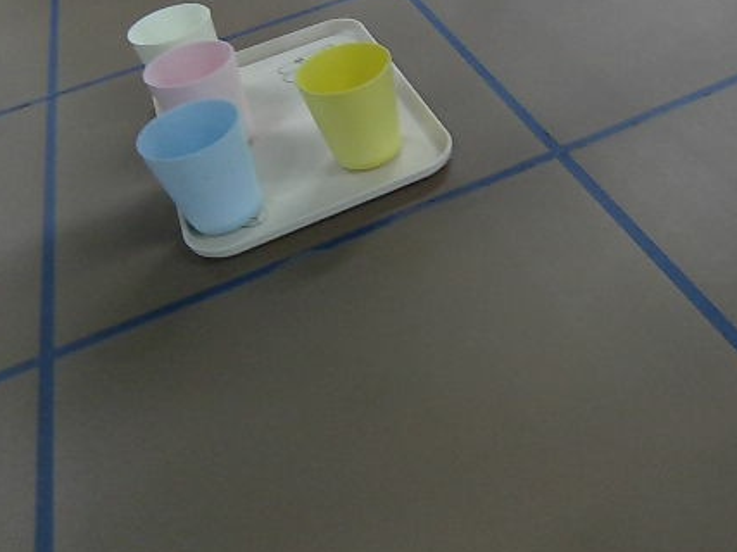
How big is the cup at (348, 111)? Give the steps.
True span ≈ 10.1 cm
Edges: (341, 46), (356, 169)
Apparent span = √((356 - 341)² + (169 - 46)²) = 124 px
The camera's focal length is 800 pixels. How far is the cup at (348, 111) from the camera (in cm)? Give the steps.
Depth = focal length · true span / apparent span = 800 · 10.1 / 124 = 65.2 cm
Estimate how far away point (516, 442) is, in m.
0.436
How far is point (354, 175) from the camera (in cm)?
65.0
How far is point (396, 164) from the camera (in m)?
0.651
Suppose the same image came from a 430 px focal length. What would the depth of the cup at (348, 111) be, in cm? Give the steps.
Depth = focal length · true span / apparent span = 430 · 10.1 / 124 = 35.0 cm
